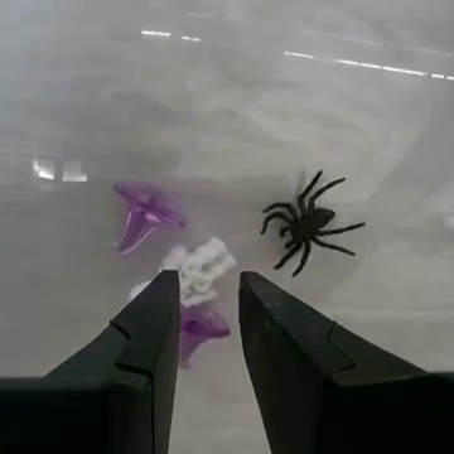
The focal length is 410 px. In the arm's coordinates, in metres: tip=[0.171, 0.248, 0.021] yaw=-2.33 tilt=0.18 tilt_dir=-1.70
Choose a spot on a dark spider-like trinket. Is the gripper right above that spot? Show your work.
Dark spider-like trinket: pixel (305, 221)
Where the gripper would land: (202, 266)
Gap right in the image: about 0.035 m
Gap up in the image: about 0.014 m
Image right, in the arm's axes = (cos(yaw), sin(yaw)) = (cos(-2.33), sin(-2.33)) = (-0.688, -0.725)
Image up, in the arm's axes = (-sin(yaw), cos(yaw)) = (0.725, -0.688)
Move = gap right * image right + gap up * image up = 0.035 * (-0.688, -0.725) + 0.014 * (0.725, -0.688) = (-0.014, -0.035) m
New position = tip + move = (0.171, 0.248) + (-0.014, -0.035) = (0.157, 0.213) m
Distance to move = sqrt((-0.014)^2 + (-0.035)^2) = 0.038 m
Lined up (within 0.02 m)? 0.038 >= 0.02, so no
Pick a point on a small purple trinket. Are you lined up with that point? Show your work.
Small purple trinket: pixel (154, 212)
Where the gripper would land: (202, 266)
Gap right in the image: about -0.015 m
Gap up in the image: about 0.017 m
Image right, in the arm's axes = (cos(yaw), sin(yaw)) = (cos(-2.33), sin(-2.33)) = (-0.688, -0.725)
Image up, in the arm's axes = (-sin(yaw), cos(yaw)) = (0.725, -0.688)
Move = gap right * image right + gap up * image up = -0.015 * (-0.688, -0.725) + 0.017 * (0.725, -0.688) = (0.023, -0.001) m
New position = tip + move = (0.171, 0.248) + (0.023, -0.001) = (0.194, 0.247) m
Distance to move = sqrt(0.023^2 + (-0.001)^2) = 0.023 m
Lined up (within 0.02 m)? 0.023 >= 0.02, so no
